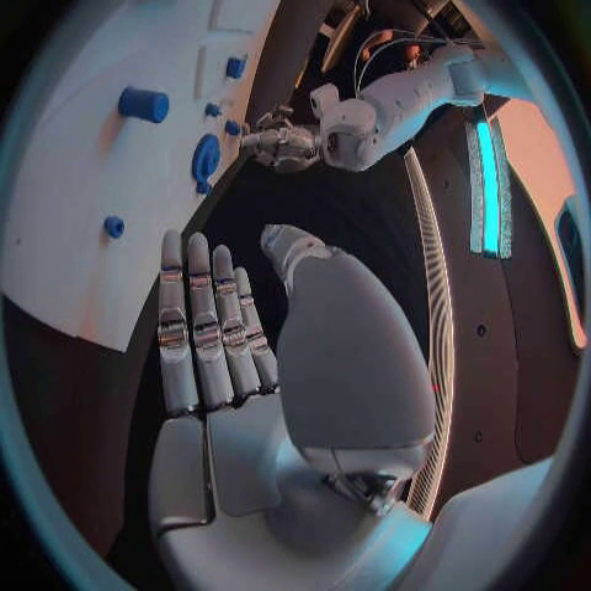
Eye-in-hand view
How far away does point <229, 121> sit from the point where this was shot, in inches?
8.4 inches.
What's the camera's distance to point <212, 165>, in inches?
8.2 inches.
So how far away from us is point <150, 277> in this picture, in inches?
7.4 inches.
What's the camera depth reading for point <421, 200>, in inches?
64.9 inches.
